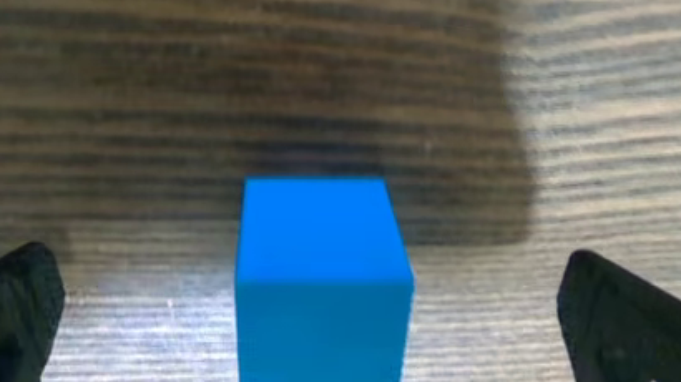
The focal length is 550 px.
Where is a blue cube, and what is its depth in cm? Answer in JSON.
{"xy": [323, 281], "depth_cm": 7.5}
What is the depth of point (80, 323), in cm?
11.0
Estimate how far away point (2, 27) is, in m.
0.084
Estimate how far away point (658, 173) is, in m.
0.102
